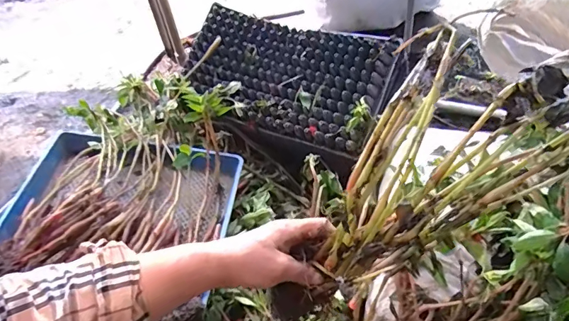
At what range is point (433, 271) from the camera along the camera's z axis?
0.668 metres

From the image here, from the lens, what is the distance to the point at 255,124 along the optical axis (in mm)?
1013

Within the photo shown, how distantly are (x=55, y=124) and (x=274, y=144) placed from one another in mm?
927

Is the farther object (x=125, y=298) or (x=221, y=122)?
(x=221, y=122)

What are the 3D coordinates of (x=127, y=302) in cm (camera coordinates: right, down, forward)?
(-13.1, 11.8, 35.6)

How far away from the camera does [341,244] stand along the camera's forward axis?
1.268 ft

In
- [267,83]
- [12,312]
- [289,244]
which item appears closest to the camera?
[12,312]

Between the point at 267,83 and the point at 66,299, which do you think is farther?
the point at 267,83

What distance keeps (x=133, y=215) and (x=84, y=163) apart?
181 millimetres

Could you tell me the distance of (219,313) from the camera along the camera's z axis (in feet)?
2.571

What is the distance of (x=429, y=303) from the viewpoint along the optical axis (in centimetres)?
66.6

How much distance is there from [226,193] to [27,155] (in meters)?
0.871

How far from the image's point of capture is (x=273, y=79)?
3.303 ft

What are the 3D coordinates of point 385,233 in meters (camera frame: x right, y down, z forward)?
(0.089, 0.064, 0.368)

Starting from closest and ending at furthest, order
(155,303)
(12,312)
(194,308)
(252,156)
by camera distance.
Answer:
1. (12,312)
2. (155,303)
3. (194,308)
4. (252,156)

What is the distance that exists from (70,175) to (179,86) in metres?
0.309

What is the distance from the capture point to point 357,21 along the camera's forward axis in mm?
1559

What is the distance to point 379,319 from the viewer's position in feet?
2.386

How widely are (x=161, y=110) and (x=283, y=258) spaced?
71.1cm

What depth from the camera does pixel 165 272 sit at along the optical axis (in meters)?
0.386

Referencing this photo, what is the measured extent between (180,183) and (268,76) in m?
0.328

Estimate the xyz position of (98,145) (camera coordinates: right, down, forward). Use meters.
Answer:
(-0.415, -0.033, 0.963)
